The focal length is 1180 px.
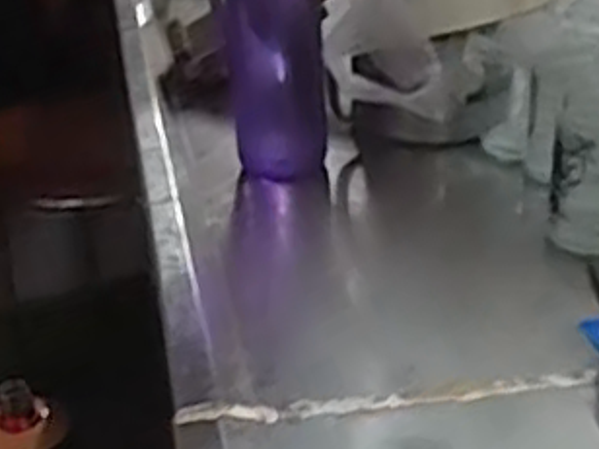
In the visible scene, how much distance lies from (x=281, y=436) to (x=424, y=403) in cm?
8.1

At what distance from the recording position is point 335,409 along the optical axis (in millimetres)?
635

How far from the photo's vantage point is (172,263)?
2.575ft

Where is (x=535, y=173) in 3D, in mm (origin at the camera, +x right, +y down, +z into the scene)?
(181, -39, 907)

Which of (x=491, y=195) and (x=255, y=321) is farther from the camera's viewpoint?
(x=491, y=195)

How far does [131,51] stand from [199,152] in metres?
0.298

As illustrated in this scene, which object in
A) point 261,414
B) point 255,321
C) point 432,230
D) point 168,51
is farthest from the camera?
point 168,51

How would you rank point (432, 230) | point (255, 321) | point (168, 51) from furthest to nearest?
point (168, 51) → point (432, 230) → point (255, 321)

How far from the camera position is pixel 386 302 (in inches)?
34.25

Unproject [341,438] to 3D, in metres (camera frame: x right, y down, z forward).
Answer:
(0.021, 0.110, 0.610)

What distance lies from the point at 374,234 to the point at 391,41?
0.147 meters

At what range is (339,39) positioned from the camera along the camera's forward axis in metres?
0.898

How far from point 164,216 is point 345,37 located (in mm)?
201

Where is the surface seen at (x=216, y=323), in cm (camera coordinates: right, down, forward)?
(-5.5, 6.5, 78.3)

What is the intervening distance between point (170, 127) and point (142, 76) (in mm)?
170

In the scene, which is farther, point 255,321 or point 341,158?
point 341,158

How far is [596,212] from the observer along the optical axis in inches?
32.24

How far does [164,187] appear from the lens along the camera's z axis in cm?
89.3

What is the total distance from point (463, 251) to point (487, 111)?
0.129m

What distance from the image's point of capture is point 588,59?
835mm

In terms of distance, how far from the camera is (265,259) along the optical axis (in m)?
0.865

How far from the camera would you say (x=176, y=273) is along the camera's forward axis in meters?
0.778

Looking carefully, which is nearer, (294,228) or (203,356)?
(203,356)
